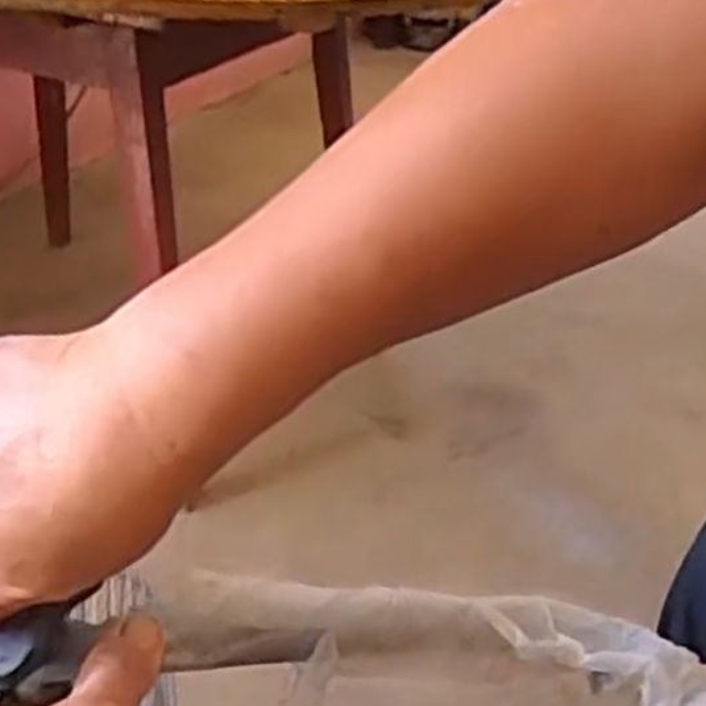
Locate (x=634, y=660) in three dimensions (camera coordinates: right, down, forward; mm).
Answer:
(107, 117, 370)

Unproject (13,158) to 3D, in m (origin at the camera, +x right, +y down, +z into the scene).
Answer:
(-0.628, -0.356, 1.921)

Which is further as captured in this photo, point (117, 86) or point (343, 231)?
point (117, 86)

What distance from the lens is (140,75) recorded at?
3.598 ft

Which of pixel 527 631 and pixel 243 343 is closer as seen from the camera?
pixel 243 343

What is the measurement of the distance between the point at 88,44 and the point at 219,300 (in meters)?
0.86

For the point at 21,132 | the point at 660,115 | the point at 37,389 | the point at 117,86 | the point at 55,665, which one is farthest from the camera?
the point at 21,132

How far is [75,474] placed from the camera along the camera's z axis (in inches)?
11.51

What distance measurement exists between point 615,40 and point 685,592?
43.1 cm

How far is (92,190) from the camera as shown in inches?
85.49

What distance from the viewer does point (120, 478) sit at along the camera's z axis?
0.957 feet

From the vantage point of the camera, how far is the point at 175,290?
0.30m

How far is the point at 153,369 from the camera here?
0.29 meters

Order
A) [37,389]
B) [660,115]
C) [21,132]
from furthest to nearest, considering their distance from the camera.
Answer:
[21,132] > [37,389] > [660,115]

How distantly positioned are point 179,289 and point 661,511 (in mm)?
1320

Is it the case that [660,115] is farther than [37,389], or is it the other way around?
[37,389]

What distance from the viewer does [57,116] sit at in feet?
5.70

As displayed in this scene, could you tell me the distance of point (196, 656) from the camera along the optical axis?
1.201 feet

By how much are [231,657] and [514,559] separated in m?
1.12

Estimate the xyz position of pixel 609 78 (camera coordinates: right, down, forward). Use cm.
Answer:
(6.9, -7.3, 27.3)

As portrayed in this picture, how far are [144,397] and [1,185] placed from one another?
5.880ft

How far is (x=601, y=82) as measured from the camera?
274 millimetres

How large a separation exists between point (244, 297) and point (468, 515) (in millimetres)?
1227
